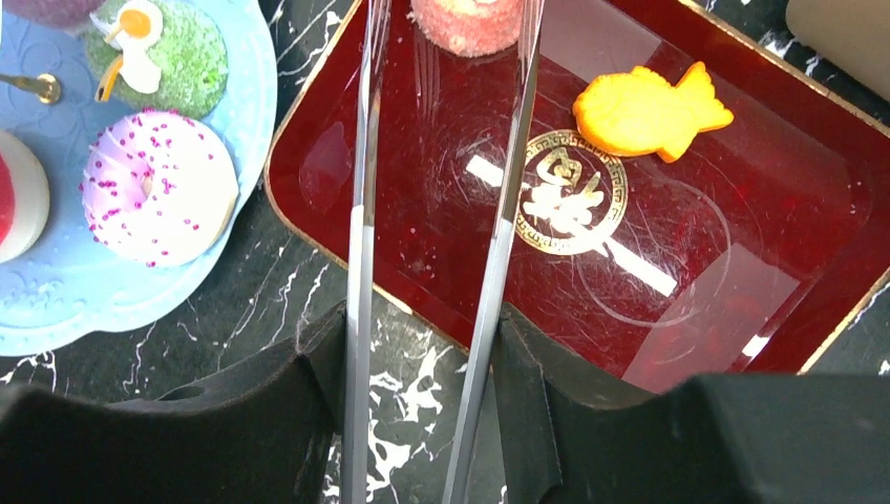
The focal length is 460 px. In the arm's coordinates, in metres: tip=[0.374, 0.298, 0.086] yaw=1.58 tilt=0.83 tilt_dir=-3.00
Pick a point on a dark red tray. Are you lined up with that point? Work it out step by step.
Dark red tray: pixel (740, 263)
Spot straight below the gripper: (447, 286)
Gap right in the picture: about 0.130 m
Gap up in the picture: about 0.011 m
Picture right, in the arm's axes = (cos(yaw), sin(yaw)) = (cos(1.58), sin(1.58)) = (-0.009, 1.000)
Picture up, in the arm's axes = (-sin(yaw), cos(yaw)) = (-1.000, -0.009)
Move = gap right * picture right + gap up * picture up = 0.130 * (-0.009, 1.000) + 0.011 * (-1.000, -0.009) = (-0.012, 0.130) m
Target = tip + move = (0.374, 0.298) + (-0.012, 0.130) = (0.362, 0.428) m
Length of the move = sqrt((-0.012)^2 + 0.130^2) = 0.131 m
Lined up (within 0.02 m)? 0.131 >= 0.02, so no
